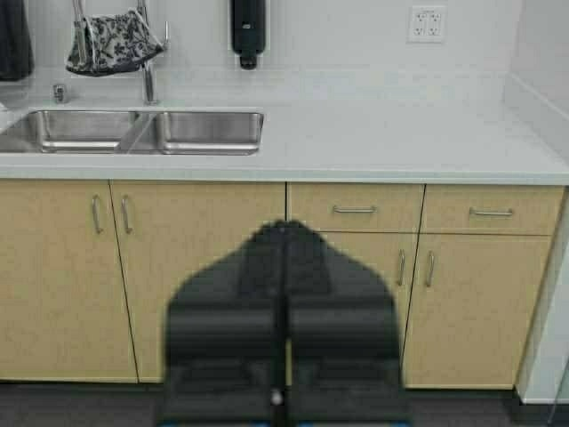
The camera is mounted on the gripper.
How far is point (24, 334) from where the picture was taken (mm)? Close to 1578 millimeters.
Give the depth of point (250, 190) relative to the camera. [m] Roughly 1.365 meters.
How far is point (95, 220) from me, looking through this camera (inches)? 55.1 inches from the camera.
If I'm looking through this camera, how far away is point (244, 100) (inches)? I'd estimate 70.8 inches.
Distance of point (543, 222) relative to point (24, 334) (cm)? I get 140.2 centimeters.
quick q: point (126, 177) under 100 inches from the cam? Yes.
